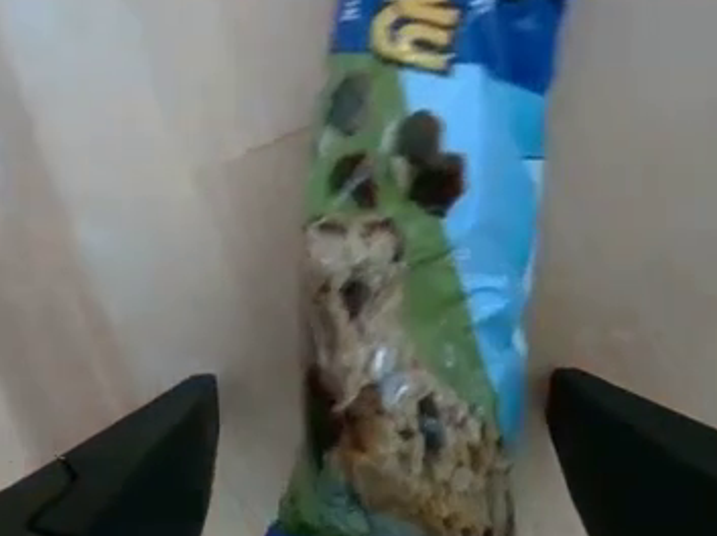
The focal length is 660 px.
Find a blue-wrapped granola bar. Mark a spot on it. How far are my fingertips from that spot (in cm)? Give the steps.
Where the fingertips would meet: pixel (383, 392), depth ~ 11.0 cm
Blue-wrapped granola bar: pixel (429, 271), depth ~ 8.4 cm
Ahead = object depth - fingertip depth = 8.4 - 11.0 = -2.6 cm
Right of the fingertips ~ 0.4 cm
Down from the fingertips ~ -2.0 cm
Total distance = sqrt(ahead**2 + right**2 + down**2) = sqrt((-2.6)**2 + 0.4**2 + (-2.0)**2) = 3.3 cm
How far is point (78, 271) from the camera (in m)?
0.116
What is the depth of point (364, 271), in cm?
8.5
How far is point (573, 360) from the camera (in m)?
0.113
